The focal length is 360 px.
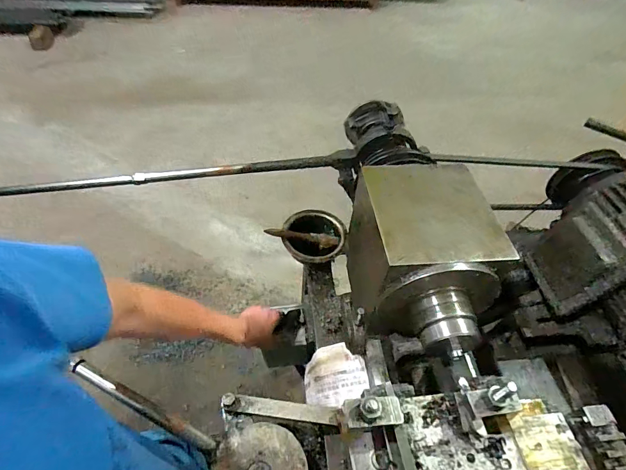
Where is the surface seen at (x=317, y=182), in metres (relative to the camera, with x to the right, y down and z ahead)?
(0.023, -0.290, 1.995)

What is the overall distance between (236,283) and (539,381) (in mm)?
1143

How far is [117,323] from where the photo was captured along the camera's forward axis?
1.399ft

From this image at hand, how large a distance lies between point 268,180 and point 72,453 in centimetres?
187.8

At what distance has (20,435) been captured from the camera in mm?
210

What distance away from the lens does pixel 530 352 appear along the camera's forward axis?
0.68 meters

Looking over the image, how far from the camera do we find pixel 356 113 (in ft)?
2.24

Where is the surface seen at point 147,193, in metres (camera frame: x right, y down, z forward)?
(-0.926, -0.235, 2.031)

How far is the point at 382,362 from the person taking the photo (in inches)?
20.25

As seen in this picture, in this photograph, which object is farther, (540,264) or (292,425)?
(540,264)

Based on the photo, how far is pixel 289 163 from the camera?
64.6cm

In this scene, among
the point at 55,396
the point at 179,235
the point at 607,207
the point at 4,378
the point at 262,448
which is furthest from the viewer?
the point at 179,235

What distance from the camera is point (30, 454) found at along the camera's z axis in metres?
0.21

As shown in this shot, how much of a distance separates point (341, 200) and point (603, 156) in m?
1.45

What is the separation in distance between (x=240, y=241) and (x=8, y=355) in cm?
156.3

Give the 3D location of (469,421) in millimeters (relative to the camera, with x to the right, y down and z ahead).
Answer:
(161, 192, 375)

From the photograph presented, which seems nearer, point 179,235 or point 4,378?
point 4,378

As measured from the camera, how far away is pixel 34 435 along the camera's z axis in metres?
0.22

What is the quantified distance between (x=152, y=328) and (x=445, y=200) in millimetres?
404

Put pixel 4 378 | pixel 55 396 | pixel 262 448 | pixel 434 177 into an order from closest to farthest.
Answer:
pixel 4 378, pixel 55 396, pixel 262 448, pixel 434 177

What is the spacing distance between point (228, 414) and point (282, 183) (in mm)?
1717

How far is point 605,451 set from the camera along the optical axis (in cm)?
40.4
